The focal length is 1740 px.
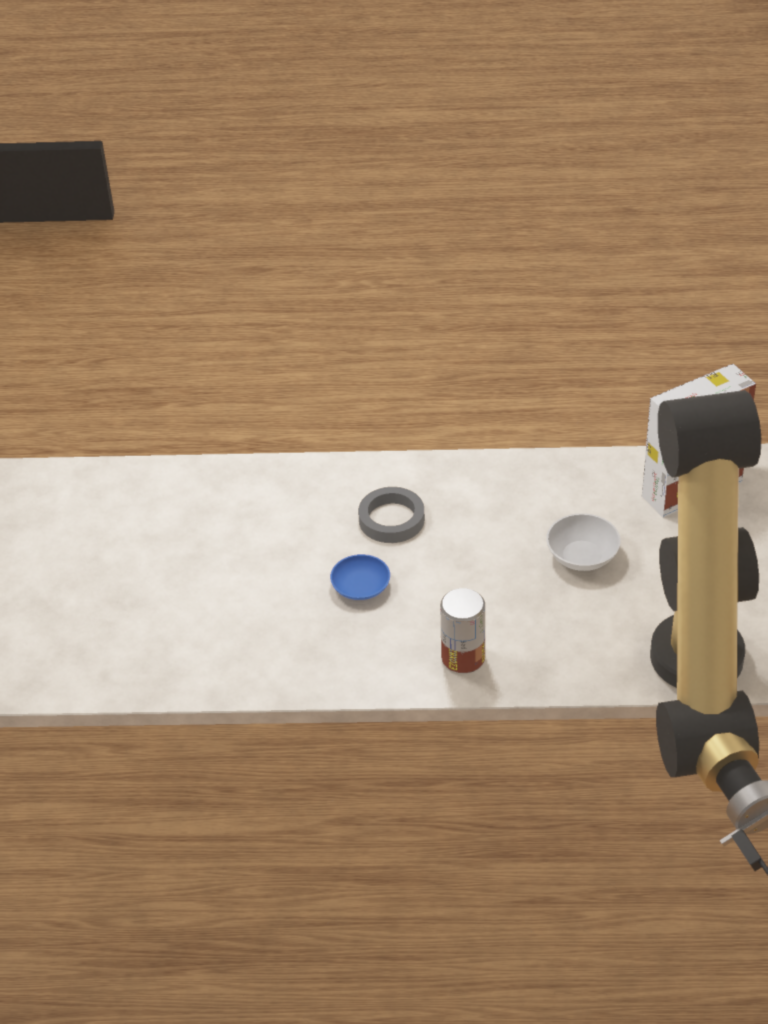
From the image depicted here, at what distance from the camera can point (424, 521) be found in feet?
9.223

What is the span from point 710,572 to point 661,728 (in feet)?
0.764

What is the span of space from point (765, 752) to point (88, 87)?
2.937 meters

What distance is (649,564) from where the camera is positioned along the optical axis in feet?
8.946

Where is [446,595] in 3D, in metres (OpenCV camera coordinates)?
(0.091, 0.122, 2.528)

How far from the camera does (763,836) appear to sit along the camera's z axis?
3.097m

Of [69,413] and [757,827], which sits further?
[69,413]

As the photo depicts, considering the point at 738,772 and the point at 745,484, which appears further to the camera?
the point at 745,484

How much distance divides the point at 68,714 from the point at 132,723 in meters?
0.094

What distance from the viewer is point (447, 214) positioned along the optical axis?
14.845ft

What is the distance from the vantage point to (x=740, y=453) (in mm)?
2319

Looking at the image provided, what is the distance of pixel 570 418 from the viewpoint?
3.928m

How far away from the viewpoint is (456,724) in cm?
330.6

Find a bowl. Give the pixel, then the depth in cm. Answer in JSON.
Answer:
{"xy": [583, 541], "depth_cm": 276.3}

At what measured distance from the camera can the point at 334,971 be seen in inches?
115.50

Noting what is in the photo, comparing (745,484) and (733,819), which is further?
(745,484)

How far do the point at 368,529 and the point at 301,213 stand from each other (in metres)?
1.958

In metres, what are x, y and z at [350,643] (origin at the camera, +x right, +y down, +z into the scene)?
(-0.051, 0.199, 2.631)
